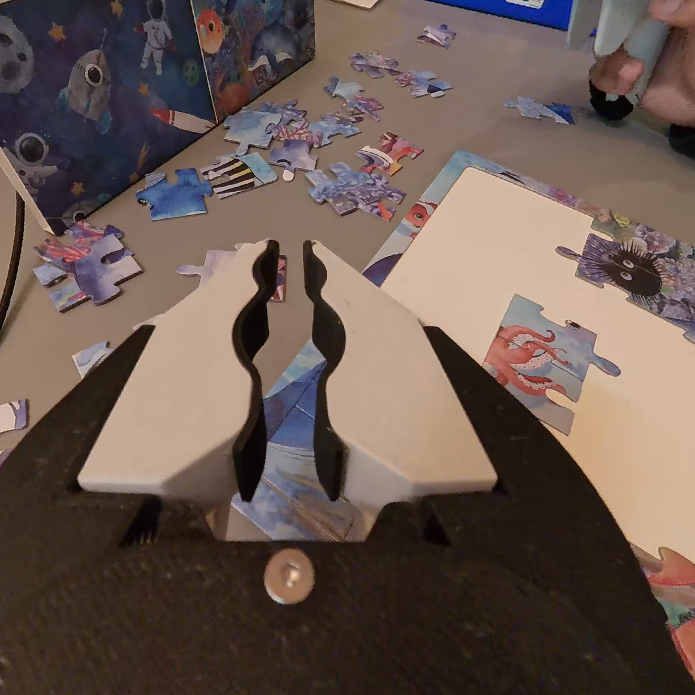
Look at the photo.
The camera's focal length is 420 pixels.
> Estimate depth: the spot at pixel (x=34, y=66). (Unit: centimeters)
roughly 17 centimeters
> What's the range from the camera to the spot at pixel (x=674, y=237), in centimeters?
roughly 31 centimeters
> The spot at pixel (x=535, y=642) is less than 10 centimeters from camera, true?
yep
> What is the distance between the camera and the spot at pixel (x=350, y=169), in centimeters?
roughly 29 centimeters
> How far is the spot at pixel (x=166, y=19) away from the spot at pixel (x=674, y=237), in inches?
roughly 14 inches
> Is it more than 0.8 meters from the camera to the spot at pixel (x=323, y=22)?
nope
